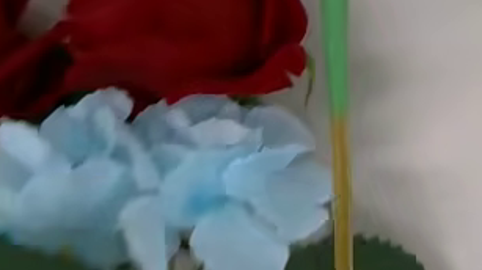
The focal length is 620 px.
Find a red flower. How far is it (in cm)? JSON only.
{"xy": [195, 7], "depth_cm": 20.2}
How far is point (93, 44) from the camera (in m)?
0.204
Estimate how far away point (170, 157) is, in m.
0.202
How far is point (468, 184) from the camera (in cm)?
24.5
